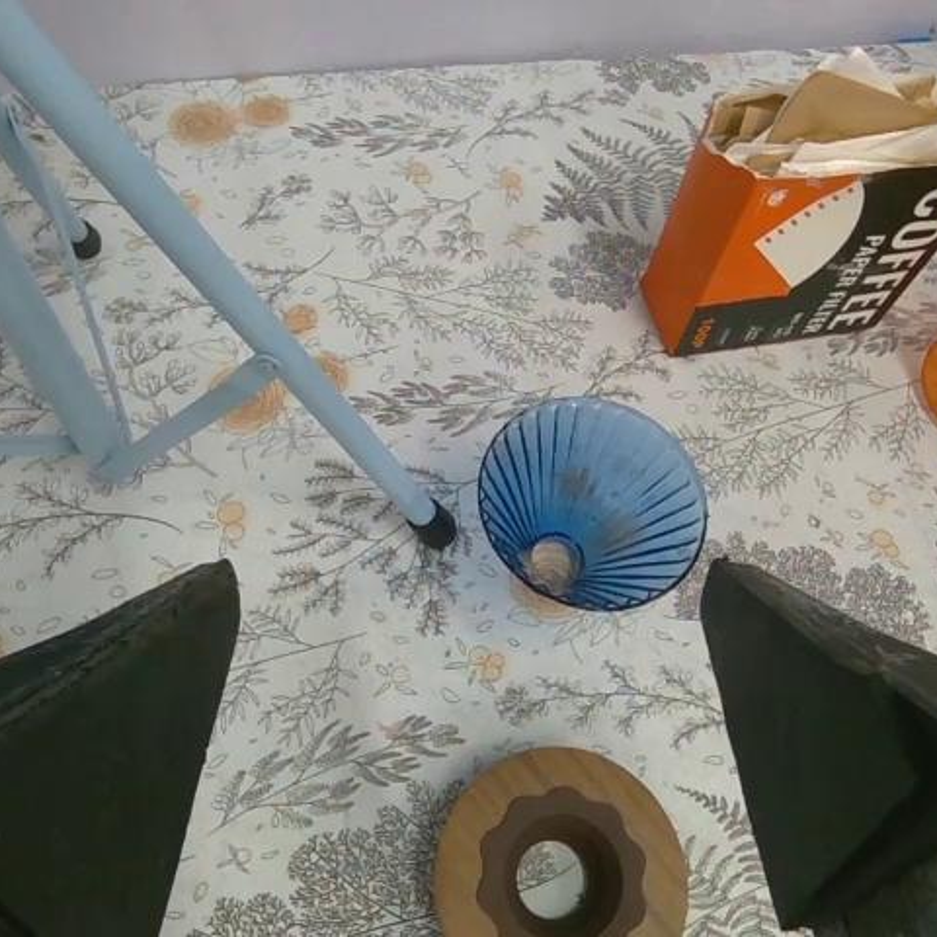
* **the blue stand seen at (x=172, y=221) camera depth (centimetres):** 22.8
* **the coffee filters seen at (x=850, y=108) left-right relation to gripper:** right
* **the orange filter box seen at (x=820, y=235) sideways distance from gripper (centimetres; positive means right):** +16.7
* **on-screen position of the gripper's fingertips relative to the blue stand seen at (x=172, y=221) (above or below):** below
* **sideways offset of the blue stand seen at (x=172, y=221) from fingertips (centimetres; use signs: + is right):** -8.2
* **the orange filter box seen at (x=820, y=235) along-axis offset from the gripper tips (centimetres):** 26.9
